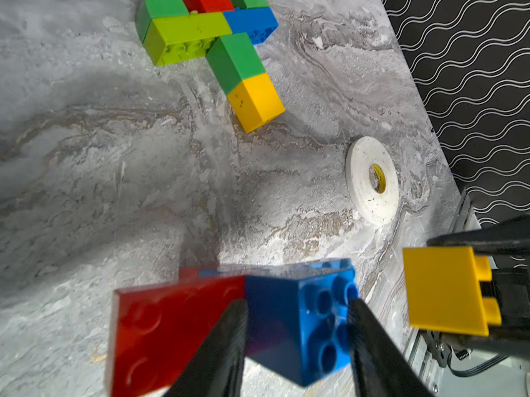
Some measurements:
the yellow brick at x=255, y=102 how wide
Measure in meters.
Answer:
~0.043 meters
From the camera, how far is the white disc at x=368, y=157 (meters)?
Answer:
~0.372 meters
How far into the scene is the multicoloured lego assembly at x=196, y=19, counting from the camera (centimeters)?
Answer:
~20.8 centimeters
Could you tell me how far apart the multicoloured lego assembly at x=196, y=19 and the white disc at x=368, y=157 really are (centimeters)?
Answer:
~26.3 centimeters
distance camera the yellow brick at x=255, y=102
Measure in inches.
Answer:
~9.1 inches
